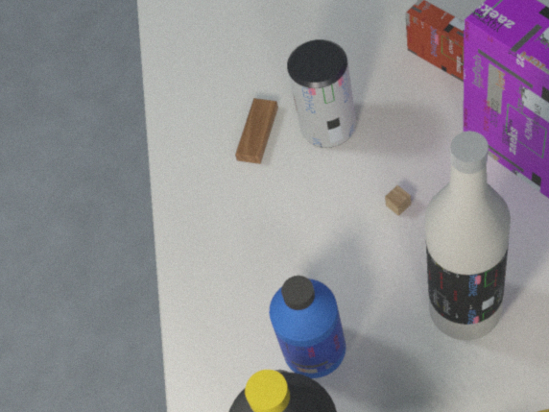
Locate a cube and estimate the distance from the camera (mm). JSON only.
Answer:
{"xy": [397, 200], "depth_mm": 1141}

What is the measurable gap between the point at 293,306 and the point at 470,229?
18.5cm

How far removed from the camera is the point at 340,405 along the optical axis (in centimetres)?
105.2

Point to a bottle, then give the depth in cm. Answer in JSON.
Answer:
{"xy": [308, 327], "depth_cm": 98.4}

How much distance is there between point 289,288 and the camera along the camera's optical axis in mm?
972

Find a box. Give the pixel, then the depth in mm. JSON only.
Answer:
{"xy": [545, 96], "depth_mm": 1001}

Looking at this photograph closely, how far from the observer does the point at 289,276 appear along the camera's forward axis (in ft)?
3.726

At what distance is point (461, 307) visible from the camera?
1002 millimetres

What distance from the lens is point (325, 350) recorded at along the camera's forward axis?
102.1 centimetres

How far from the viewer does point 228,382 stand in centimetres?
108.3

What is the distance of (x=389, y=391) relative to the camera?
3.452 ft

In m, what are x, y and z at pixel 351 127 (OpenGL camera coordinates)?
(0.089, 0.090, -1.201)

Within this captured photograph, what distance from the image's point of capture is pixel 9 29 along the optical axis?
2258 millimetres

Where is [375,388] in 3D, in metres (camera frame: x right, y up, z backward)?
(0.102, -0.185, -1.056)
